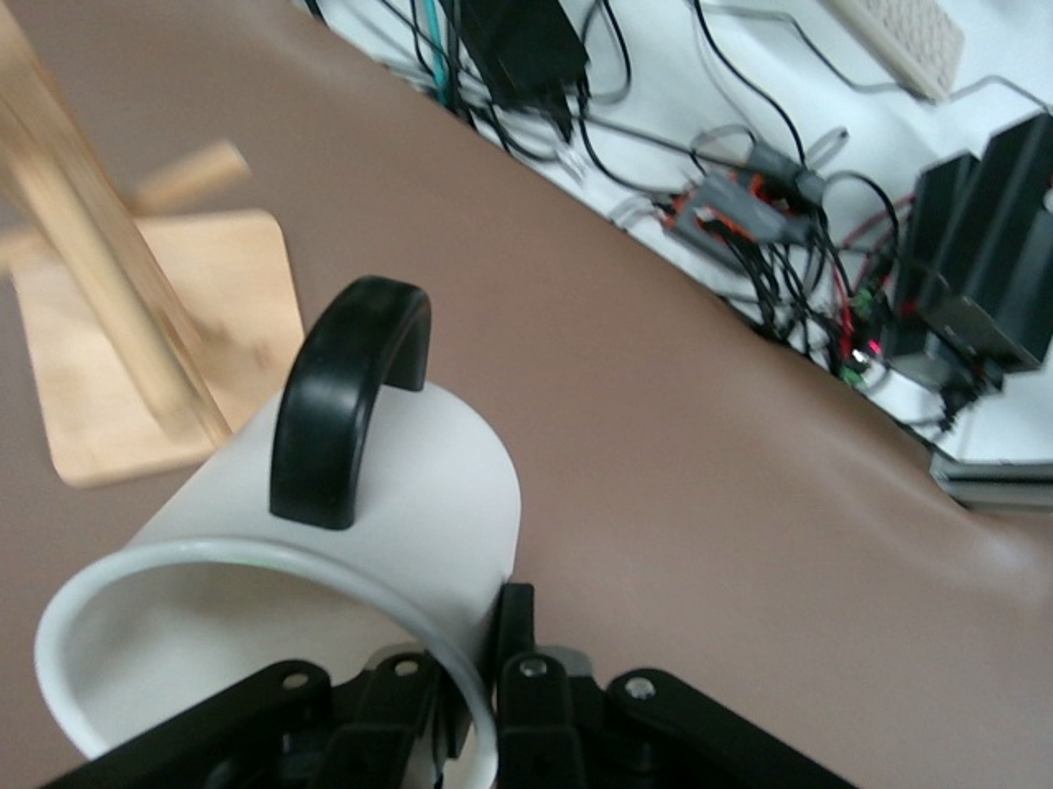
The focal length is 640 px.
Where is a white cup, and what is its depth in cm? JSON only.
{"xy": [224, 590], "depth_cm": 15.9}
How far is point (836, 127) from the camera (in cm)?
69.1
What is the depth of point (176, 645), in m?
0.146
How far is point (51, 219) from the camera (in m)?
0.154
